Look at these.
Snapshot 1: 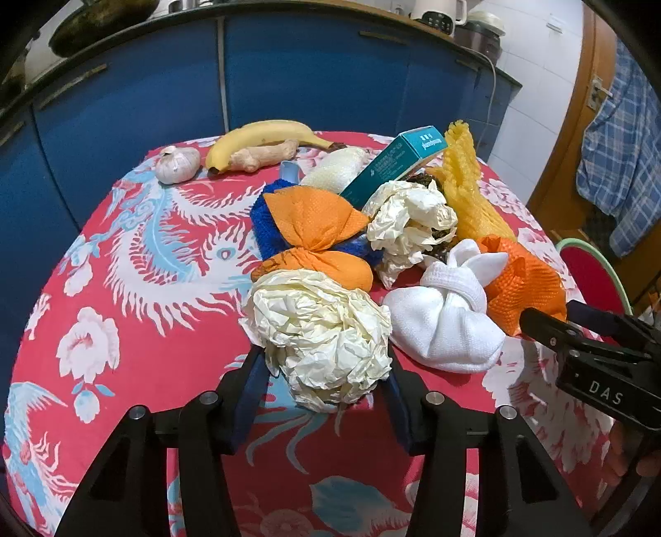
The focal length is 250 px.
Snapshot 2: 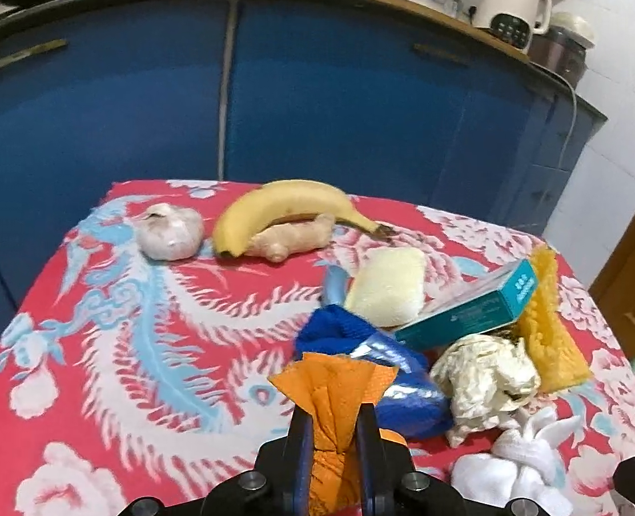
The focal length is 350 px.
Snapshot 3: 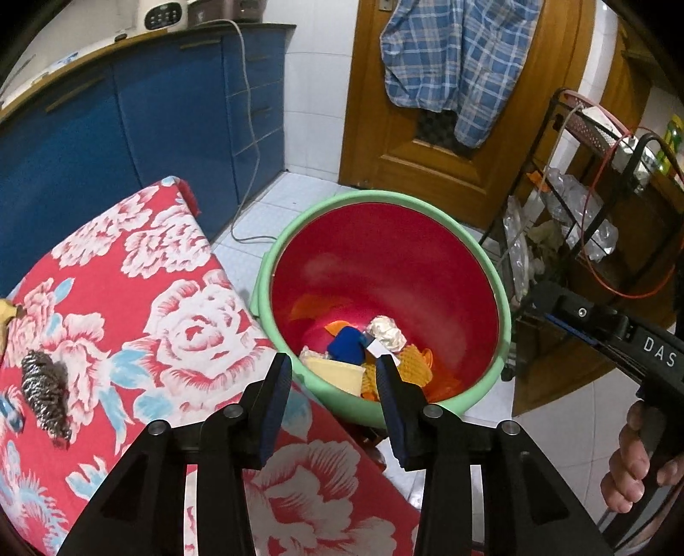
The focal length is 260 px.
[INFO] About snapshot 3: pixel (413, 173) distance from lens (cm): 104
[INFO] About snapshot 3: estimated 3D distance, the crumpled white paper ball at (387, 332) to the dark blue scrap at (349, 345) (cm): 7
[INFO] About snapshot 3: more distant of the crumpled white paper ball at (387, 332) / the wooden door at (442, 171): wooden door
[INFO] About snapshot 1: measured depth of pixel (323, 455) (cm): 10
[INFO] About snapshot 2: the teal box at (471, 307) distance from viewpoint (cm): 17
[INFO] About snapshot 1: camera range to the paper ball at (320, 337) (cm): 8
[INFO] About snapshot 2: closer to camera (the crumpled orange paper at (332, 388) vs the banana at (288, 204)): crumpled orange paper
